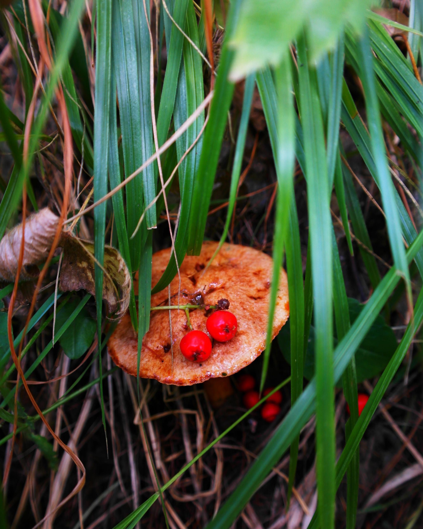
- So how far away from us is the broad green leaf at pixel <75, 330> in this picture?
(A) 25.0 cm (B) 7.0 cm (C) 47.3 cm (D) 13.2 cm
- (D)
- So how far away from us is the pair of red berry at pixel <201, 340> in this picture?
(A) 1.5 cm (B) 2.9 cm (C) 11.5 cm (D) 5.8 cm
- (C)
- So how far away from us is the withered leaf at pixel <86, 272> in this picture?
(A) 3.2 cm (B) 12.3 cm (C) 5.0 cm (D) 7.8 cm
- (B)
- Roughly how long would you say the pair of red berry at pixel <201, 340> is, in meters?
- 0.020 m
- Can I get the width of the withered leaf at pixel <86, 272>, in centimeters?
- 2.8 cm
